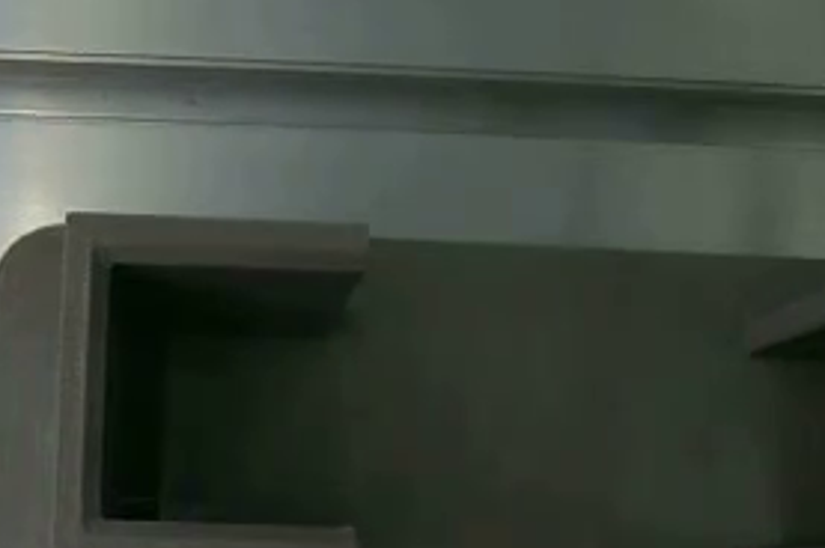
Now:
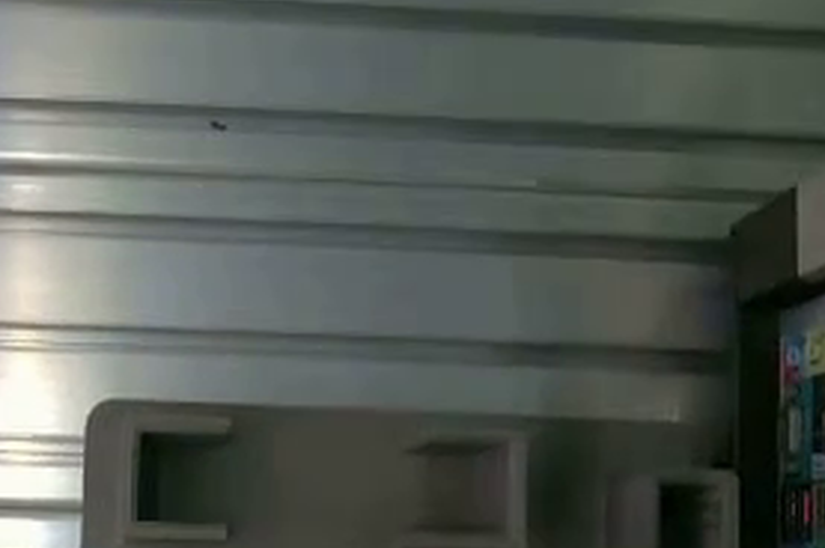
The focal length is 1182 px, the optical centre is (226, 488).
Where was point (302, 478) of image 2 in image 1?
[504, 414]
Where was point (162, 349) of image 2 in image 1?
[171, 122]
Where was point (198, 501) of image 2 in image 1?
[257, 471]
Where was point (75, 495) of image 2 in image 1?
out of view
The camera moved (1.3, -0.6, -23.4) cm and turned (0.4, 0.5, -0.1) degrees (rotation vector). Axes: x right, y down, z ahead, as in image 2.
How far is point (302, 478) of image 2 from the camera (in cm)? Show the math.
In image 1: (504, 414)
Lens distortion: small
With the camera's turn undone = (504, 414) rotated by (-0.4, -0.5, 0.1) degrees = (493, 423)
Disparity in x = 493 - 302 = 191 px
Pixels from centre = 493 - 226 = 267 px
Depth = (focal length * move right - pixels from centre * move ahead) / disparity = (1182 * 1.3 - 267 * (-23.4)) / 191 = (1536.6 - (-6247.8)) / 191 = 7784.4 / 191 = 40.8 cm
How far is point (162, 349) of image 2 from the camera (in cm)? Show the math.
In image 1: (171, 122)
Lens distortion: small
With the camera's turn undone = (171, 122) rotated by (-0.4, -0.5, 0.1) degrees = (161, 131)
Disparity in y = 131 - 349 = -218 px
Pixels from centre = 131 - 488 = -357 px
Depth = (focal length * move down - pixels from centre * move ahead) / disparity = (1182 * (-0.6) - (-357) * (-23.4)) / (-218) = (-709.2 - 8353.8) / (-218) = -9063 / (-218) = 41.6 cm
